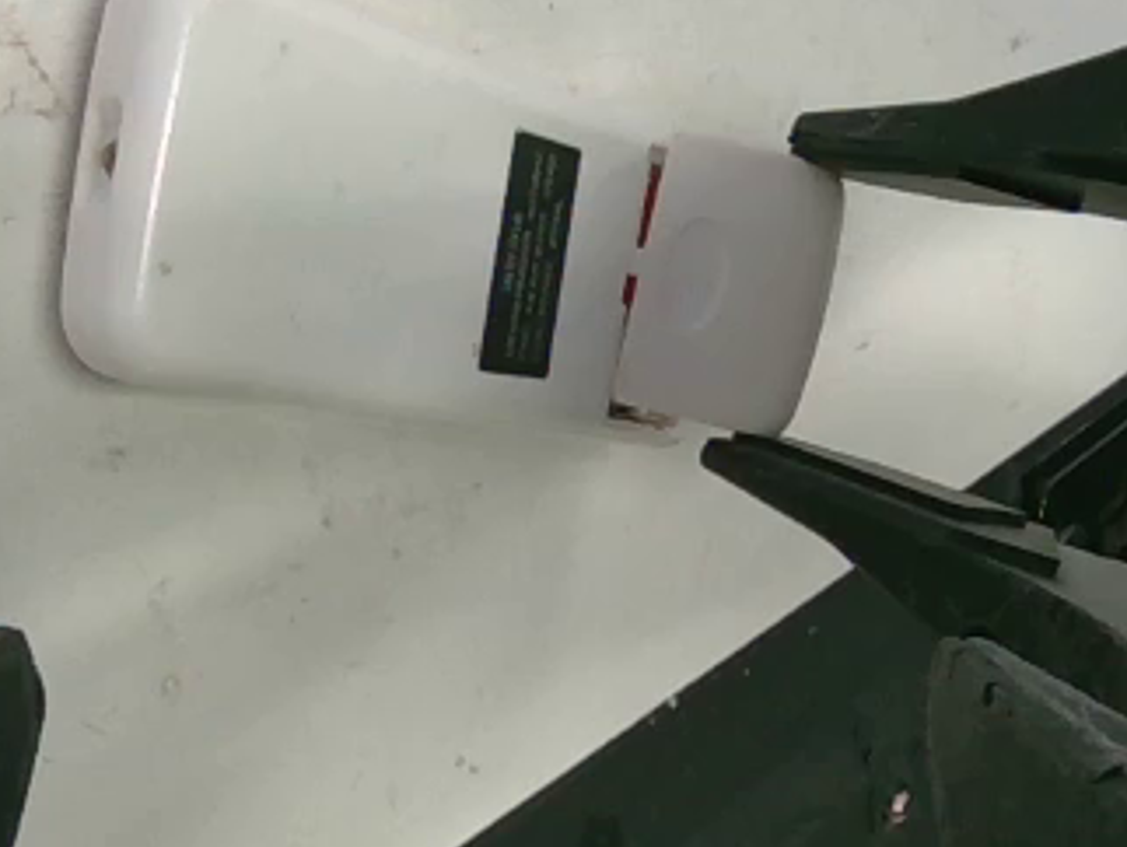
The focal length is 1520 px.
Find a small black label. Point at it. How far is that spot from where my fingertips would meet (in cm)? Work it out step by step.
Where the fingertips would meet: at (478, 660), depth ≈ 14.9 cm
Small black label: at (544, 162), depth ≈ 23.6 cm
Ahead = object depth - fingertip depth = 23.6 - 14.9 = 8.7 cm
Right of the fingertips ≈ 0.7 cm
Down from the fingertips ≈ -6.7 cm
Distance = √(ahead² + right² + down²) = √(8.7² + 0.7² + (-6.7)²) = 11.0 cm
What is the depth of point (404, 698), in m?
0.26
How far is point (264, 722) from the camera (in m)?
0.24
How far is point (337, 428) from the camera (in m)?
0.24
